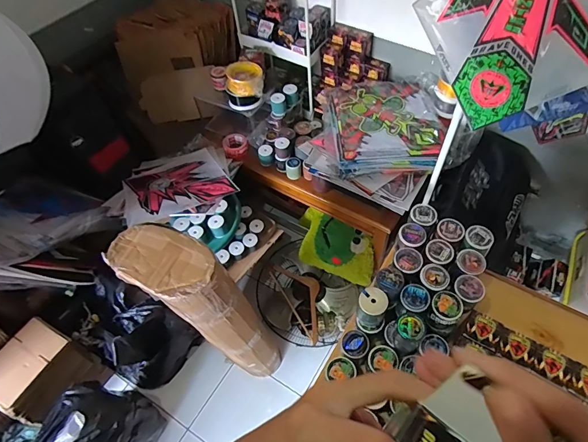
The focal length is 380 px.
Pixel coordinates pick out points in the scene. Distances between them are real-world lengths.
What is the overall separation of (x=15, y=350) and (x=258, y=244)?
85.4 cm

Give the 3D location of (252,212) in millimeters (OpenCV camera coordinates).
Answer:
(-162, -34, 1543)

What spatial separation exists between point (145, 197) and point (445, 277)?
1039mm

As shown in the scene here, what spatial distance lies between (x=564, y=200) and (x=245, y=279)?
1.43m

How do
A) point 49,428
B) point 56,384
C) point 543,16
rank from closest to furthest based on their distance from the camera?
1. point 543,16
2. point 49,428
3. point 56,384

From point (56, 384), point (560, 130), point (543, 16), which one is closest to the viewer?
point (543, 16)

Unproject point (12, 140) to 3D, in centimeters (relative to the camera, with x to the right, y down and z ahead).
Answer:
(-75.5, -21.7, 108.2)

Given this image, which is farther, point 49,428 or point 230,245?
point 230,245

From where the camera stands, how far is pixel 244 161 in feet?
5.02

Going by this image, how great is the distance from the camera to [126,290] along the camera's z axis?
137.5cm

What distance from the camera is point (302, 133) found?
1479mm

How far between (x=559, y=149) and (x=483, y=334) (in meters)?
1.15

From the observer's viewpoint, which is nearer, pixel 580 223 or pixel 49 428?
pixel 49 428

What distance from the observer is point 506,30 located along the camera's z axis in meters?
0.79

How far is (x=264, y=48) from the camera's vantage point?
4.957ft

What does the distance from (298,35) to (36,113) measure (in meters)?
0.90

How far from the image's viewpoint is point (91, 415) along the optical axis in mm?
1094

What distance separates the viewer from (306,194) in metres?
1.50

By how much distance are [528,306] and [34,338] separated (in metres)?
1.47

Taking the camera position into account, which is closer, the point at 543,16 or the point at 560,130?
the point at 543,16

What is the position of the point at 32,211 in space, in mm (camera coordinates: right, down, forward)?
(-832, -30, 1280)

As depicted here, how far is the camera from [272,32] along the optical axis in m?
1.46

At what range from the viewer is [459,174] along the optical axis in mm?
1327
